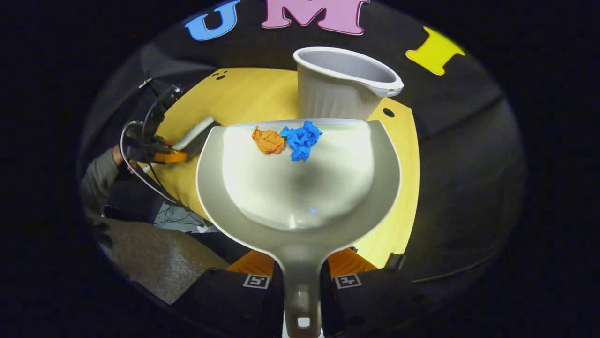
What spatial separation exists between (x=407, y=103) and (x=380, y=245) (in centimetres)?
63.9

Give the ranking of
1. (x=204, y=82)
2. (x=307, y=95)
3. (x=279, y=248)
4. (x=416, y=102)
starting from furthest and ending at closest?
(x=204, y=82), (x=416, y=102), (x=307, y=95), (x=279, y=248)

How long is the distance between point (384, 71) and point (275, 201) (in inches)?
14.24

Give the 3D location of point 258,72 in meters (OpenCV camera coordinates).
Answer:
(-0.212, -0.574, 0.570)

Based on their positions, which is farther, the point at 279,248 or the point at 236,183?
the point at 236,183

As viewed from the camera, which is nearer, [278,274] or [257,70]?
[278,274]

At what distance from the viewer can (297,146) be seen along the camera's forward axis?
6.71 inches

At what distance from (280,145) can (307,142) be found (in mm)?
31

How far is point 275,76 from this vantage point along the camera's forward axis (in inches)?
21.45

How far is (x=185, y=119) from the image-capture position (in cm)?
43.8

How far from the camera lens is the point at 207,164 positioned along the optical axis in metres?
0.145

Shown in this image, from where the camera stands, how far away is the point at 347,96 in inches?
8.75

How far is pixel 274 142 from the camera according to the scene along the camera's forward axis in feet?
0.557

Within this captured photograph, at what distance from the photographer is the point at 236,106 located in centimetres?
45.9

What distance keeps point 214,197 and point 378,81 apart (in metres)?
0.390

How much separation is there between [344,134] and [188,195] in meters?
0.429

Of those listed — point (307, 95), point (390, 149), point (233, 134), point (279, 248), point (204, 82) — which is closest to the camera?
point (279, 248)

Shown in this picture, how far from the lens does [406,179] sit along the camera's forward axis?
0.366 metres

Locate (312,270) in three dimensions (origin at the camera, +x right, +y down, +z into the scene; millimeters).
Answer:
(8, 77, 83)

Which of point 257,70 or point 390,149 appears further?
point 257,70

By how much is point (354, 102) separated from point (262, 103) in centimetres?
35.3

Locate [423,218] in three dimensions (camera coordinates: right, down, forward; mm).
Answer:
(366, 152, 312)

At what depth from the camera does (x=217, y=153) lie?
16.2 cm
